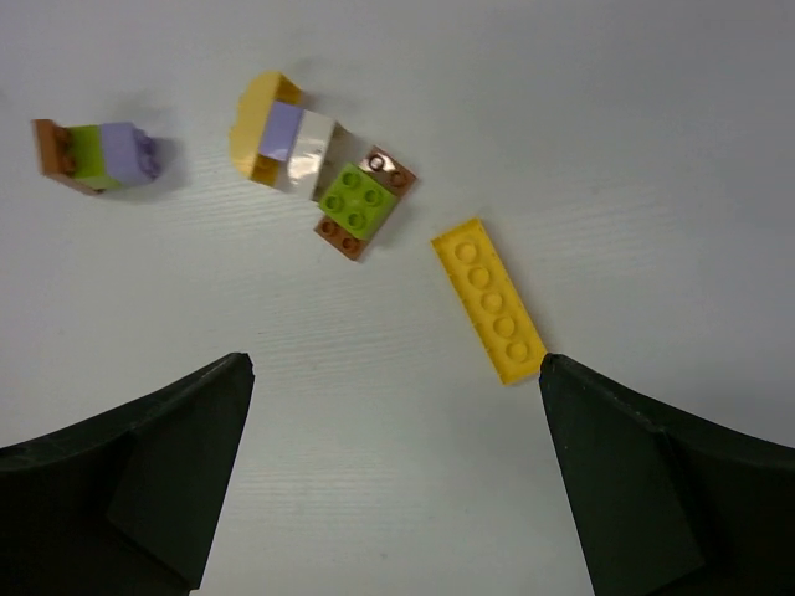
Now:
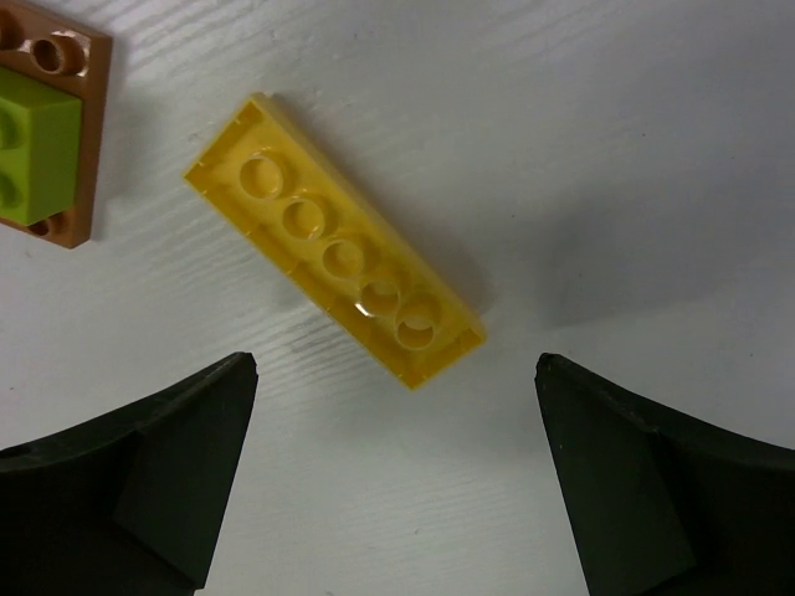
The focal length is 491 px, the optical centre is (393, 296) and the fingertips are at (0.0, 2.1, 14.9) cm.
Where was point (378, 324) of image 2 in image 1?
[497, 343]
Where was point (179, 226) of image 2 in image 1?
[406, 267]
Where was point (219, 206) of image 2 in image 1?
[440, 258]
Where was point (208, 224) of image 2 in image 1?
[422, 269]
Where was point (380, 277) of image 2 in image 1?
[505, 318]
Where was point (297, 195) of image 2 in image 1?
[478, 265]
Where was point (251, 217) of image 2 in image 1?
[452, 269]
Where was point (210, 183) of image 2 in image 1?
[438, 248]
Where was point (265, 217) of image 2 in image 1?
[458, 271]
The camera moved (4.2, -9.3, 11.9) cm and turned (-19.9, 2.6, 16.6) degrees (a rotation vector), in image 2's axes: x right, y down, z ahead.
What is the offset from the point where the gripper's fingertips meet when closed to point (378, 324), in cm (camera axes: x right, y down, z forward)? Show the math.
Same point in image 1: (497, 343)
Lens distortion: small
With the camera's turn undone = (497, 343) rotated by (19.9, -2.6, -16.6) degrees = (462, 142)
Parallax in y = 142 − 324 = -182 px
Pixels from centre = 142 − 296 = -154 px
Depth = (focal length × move down − pixels from centre × move ahead) / parallax = (491 × (-9.3) − (-154) × 11.9) / (-182) = (-4566.3 − (-1832.6)) / (-182) = -2733.7 / (-182) = 15.0 cm
Right of the camera = (x − centre x) × depth / focal length = (378 − 393) × 15.0 / 491 = -0.5 cm
Down from the camera = (y − centre y) × depth / focal length = (324 − 296) × 15.0 / 491 = 0.9 cm
From the fingertips = (right, down, depth) − fingertips = (-0.5, 0.9, 15.0) − (0.0, 2.1, 14.9) = (-0.5, -1.2, 0.1) cm
Would the fingertips close on that exact spot? maybe
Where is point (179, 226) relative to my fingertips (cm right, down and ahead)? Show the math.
Same point in image 1: (406, 267)
Lens distortion: small
With the camera's turn undone = (406, 267) rotated by (19.9, -2.6, -16.6) degrees = (348, 88)
Parallax in x = 348 − 179 = 169 px
Pixels from centre = 348 − 393 = -45 px
Depth = (focal length × move right − pixels from centre × move ahead) / parallax = (491 × 4.2 − (-45) × 11.9) / 169 = (2062.2 − (-535.5)) / 169 = 2597.7 / 169 = 15.4 cm
Right of the camera = (x − centre x) × depth / focal length = (179 − 393) × 15.4 / 491 = -6.7 cm
Down from the camera = (y − centre y) × depth / focal length = (226 − 296) × 15.4 / 491 = -2.2 cm
From the fingertips = (right, down, depth) − fingertips = (-6.7, -2.2, 15.4) − (0.0, 2.1, 14.9) = (-6.7, -4.3, 0.5) cm
Would the fingertips close on that exact spot? no
